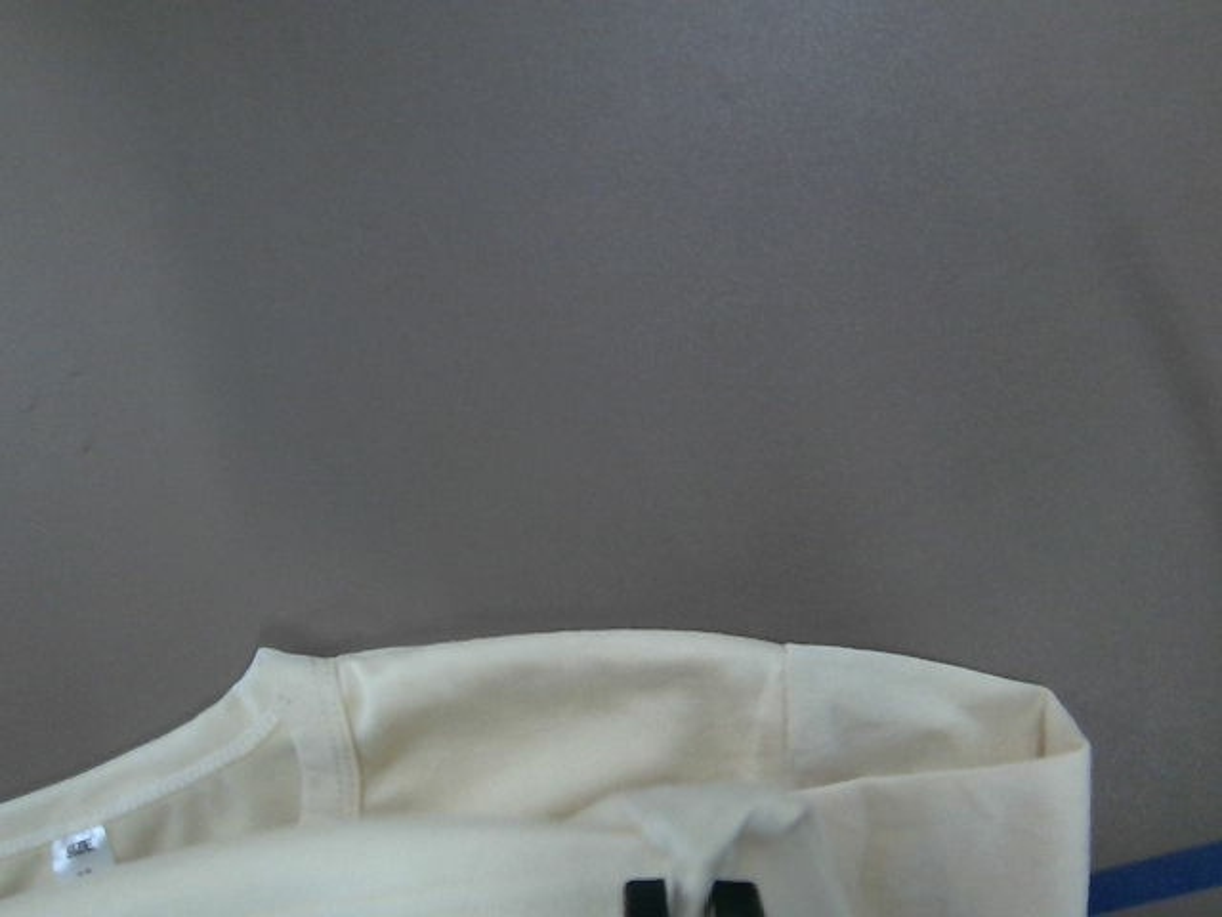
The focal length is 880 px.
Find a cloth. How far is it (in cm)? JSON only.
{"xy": [493, 774], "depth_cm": 22.8}
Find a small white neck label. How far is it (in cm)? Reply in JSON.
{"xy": [83, 854], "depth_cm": 25.1}
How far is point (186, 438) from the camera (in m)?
0.246
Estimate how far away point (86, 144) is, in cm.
24.8
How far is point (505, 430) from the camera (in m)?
0.228
